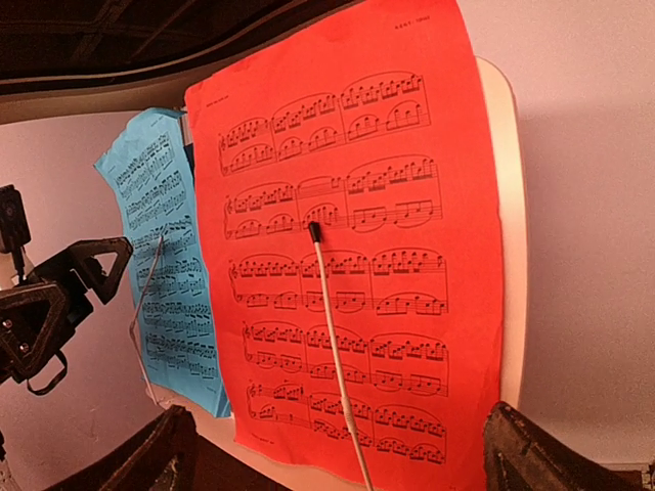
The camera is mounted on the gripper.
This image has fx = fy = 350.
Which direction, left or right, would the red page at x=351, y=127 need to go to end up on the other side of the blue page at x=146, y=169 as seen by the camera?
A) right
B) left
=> B
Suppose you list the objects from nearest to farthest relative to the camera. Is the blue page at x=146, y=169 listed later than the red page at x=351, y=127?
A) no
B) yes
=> B
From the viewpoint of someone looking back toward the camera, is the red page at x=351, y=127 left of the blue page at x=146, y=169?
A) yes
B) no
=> A
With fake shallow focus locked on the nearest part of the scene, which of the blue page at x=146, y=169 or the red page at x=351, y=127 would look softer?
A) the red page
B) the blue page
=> B
